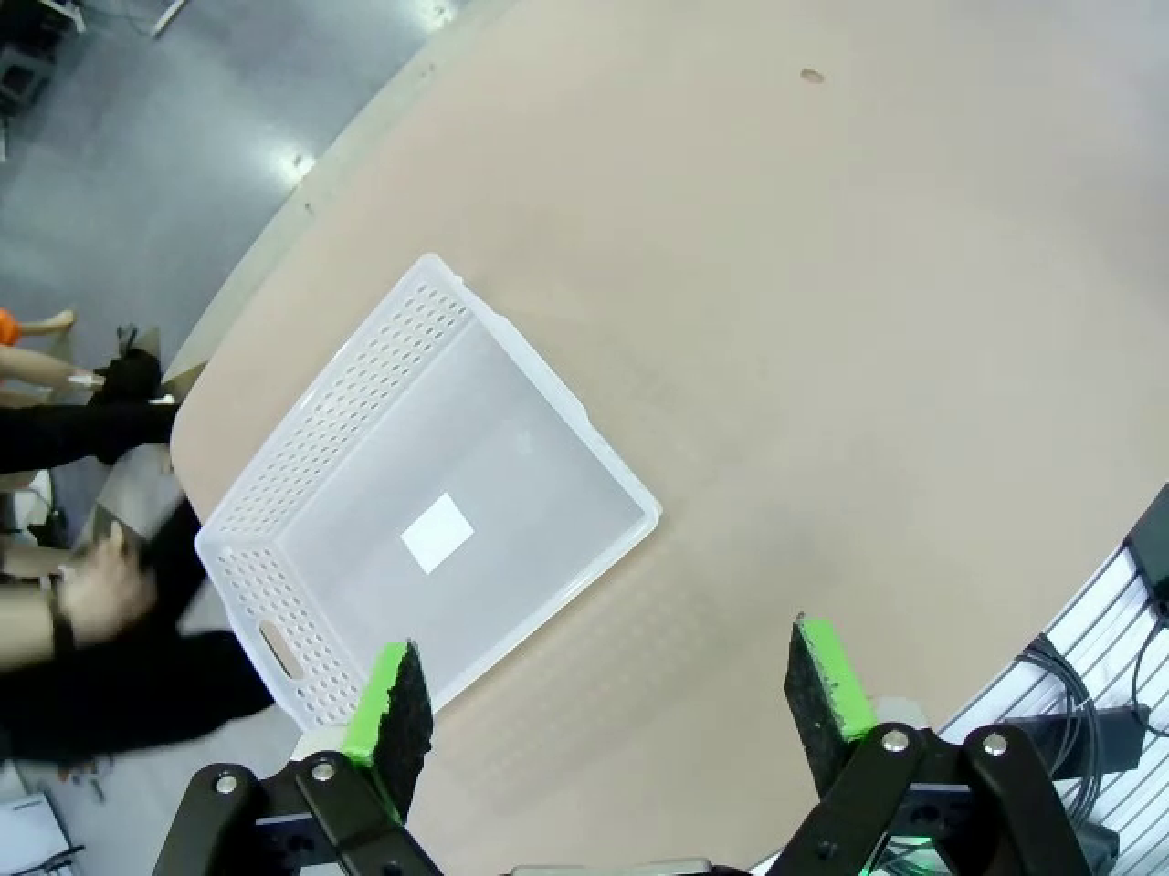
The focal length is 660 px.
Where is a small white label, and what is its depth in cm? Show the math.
Location: (441, 530)
Edge pixels: (420, 515), (453, 552)
Apparent size = sqrt((453 - 420)^2 + (552 - 515)^2) = 50 px
Physical size ≈ 3.5 cm
Distance from the camera = focal length * physical size / apparent size = 660 * 3.5 / 50 = 46.2 cm
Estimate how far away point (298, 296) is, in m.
0.50
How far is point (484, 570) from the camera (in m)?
0.44
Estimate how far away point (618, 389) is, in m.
0.41
